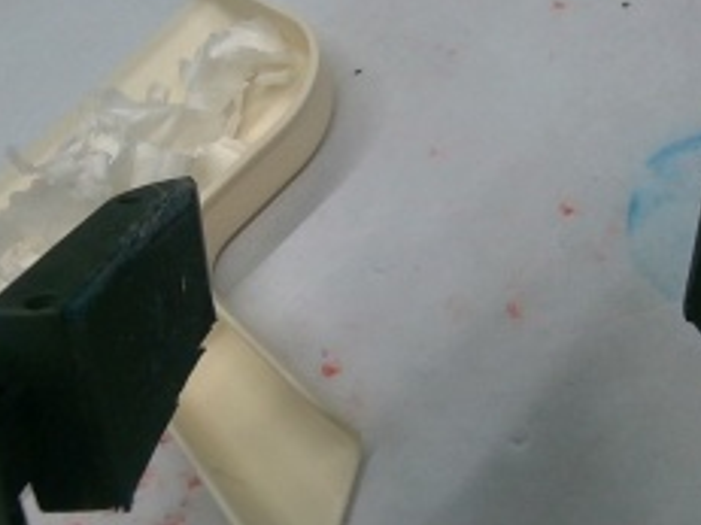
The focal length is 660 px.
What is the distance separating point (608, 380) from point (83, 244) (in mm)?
102

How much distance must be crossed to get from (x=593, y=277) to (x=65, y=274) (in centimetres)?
11.0

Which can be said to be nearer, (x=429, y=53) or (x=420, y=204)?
(x=420, y=204)

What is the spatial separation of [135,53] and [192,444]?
15.6 cm

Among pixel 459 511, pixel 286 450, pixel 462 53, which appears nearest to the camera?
pixel 459 511

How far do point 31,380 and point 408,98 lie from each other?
0.466 ft

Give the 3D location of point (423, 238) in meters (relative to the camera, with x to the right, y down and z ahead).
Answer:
(0.019, -0.006, 0.167)

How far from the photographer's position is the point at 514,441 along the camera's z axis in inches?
5.30

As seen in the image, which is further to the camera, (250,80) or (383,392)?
(250,80)

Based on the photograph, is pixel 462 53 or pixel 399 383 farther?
pixel 462 53

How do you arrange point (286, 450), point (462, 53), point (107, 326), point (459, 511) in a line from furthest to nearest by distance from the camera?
point (462, 53) > point (286, 450) > point (459, 511) > point (107, 326)

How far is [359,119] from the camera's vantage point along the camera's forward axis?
195mm

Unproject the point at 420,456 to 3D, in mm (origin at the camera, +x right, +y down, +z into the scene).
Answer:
(15, 42, 140)

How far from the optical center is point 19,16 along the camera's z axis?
0.979ft

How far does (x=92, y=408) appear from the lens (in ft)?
0.25

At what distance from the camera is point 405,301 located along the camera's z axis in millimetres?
160

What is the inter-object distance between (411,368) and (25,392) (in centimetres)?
9.1

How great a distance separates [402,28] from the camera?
8.21 inches

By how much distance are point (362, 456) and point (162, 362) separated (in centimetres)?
6.6

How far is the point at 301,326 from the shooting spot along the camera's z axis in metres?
0.17

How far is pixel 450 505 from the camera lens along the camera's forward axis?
0.13 m

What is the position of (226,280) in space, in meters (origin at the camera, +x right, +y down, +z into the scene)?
(-0.033, 0.005, 0.183)

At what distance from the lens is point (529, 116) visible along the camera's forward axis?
17.3cm
